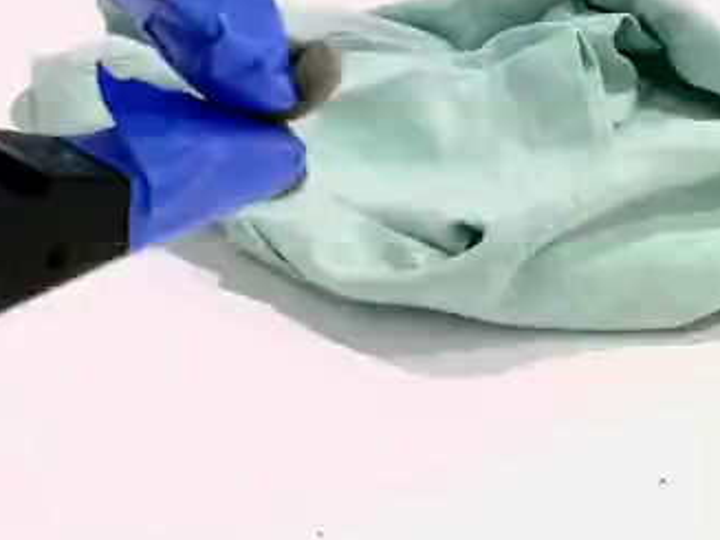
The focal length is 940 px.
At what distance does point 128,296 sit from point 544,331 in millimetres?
92

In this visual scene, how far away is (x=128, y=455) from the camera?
175 millimetres

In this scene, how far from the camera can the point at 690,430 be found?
0.562 ft

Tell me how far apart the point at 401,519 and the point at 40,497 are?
60 millimetres

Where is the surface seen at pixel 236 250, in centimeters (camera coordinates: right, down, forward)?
(-3.0, -0.6, 23.0)

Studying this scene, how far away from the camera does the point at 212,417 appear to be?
18.1cm

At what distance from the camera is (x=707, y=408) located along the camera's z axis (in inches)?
6.94

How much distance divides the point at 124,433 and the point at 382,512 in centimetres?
5.1

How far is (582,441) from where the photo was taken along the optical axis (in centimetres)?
17.0

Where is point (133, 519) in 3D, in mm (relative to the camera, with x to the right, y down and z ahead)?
(-36, 43, 162)

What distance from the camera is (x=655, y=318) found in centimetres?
19.2

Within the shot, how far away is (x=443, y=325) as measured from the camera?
7.93 inches

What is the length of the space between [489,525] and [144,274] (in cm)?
10.6

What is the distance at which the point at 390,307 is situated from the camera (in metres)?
0.21

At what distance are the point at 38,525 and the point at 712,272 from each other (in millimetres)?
131

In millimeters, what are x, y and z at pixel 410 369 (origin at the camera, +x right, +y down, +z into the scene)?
(10, 21, 189)

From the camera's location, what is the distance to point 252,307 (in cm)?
21.0

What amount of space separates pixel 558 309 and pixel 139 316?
8.9cm
